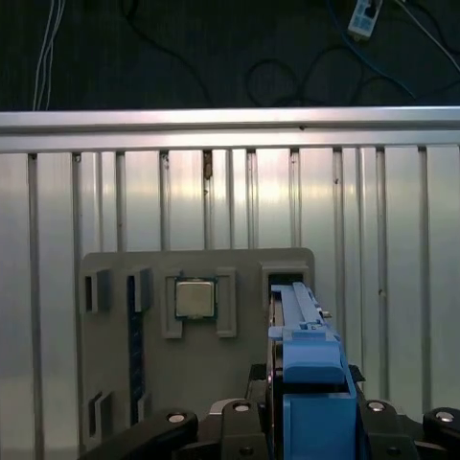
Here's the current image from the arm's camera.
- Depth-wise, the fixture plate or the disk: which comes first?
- The disk is nearer the lens.
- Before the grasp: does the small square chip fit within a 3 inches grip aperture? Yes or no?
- yes
